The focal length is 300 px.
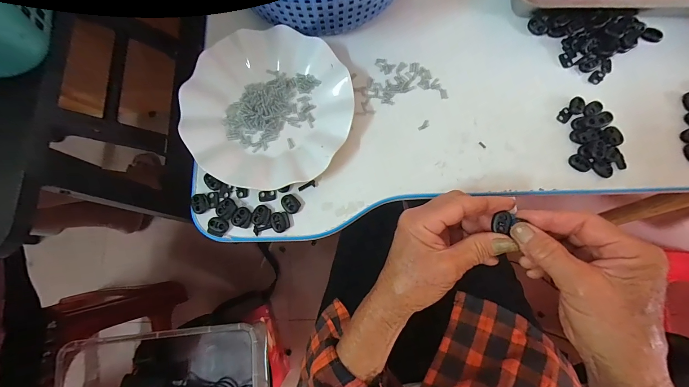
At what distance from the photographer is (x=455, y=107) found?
13.34 inches

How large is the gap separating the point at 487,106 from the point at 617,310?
0.731ft

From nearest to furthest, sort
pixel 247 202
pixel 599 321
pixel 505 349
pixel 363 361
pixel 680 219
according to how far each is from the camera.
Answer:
pixel 599 321
pixel 363 361
pixel 247 202
pixel 505 349
pixel 680 219

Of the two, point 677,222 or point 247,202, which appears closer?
point 247,202

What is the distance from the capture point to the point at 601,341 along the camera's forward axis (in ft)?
0.67

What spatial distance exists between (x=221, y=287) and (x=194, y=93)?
858 millimetres

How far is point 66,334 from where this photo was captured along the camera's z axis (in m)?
0.58

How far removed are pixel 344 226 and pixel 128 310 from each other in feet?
2.48

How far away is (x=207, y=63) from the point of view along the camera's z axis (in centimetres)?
33.8

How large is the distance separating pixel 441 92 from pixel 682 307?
1.28m

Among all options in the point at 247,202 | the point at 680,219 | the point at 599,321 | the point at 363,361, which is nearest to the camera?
the point at 599,321

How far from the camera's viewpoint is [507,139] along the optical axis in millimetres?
329

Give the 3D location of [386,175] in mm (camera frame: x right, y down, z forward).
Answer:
(45, -19, 322)

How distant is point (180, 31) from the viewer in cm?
52.6

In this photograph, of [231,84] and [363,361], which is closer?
[363,361]

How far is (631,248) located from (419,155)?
0.18 m

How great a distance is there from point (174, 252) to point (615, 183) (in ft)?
3.74

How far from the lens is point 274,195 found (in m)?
0.33

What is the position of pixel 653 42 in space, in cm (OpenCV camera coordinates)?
(34.9, -17.0, 34.3)

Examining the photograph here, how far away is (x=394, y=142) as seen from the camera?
331 millimetres

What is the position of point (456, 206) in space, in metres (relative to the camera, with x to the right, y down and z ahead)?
(0.092, 0.011, 0.249)

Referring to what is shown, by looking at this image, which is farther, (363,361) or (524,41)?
(524,41)

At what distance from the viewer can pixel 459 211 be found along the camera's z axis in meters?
0.25
